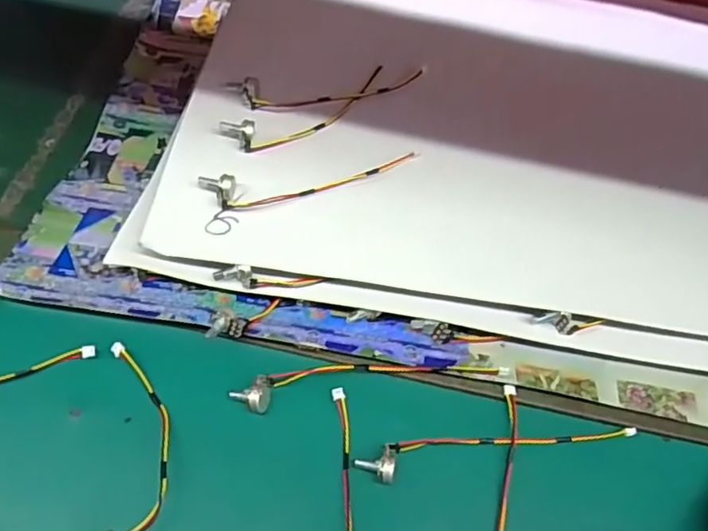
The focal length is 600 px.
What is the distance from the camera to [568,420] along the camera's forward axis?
393mm

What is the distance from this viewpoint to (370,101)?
481 millimetres

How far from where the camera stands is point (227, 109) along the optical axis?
0.459m

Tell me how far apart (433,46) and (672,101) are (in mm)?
234

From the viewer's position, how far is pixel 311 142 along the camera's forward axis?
45.2 centimetres

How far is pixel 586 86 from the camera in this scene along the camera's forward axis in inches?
22.93

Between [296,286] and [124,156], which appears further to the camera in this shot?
[124,156]

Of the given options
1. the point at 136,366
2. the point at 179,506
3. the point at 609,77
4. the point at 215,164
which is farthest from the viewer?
the point at 609,77

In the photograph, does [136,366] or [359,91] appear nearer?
[136,366]

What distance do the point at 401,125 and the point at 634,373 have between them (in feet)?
0.811

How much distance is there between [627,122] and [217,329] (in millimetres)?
443

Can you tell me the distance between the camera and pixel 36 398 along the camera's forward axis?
380 mm

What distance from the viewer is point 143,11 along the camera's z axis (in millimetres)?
597

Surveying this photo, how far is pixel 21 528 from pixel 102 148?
0.982ft

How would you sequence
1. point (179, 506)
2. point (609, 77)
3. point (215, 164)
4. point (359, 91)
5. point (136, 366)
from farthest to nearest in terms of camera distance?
point (609, 77), point (359, 91), point (215, 164), point (136, 366), point (179, 506)

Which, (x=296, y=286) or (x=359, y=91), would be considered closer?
(x=296, y=286)

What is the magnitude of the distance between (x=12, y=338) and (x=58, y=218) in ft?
0.341

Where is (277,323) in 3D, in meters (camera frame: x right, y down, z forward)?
(-0.052, 0.039, 0.405)

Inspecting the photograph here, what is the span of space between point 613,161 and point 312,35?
0.324 m

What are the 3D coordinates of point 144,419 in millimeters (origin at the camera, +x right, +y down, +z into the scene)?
(-131, 96, 376)

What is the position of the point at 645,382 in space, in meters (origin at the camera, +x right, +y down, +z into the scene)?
(0.198, 0.080, 0.407)

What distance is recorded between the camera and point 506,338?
41.6cm

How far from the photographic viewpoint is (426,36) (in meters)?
0.541
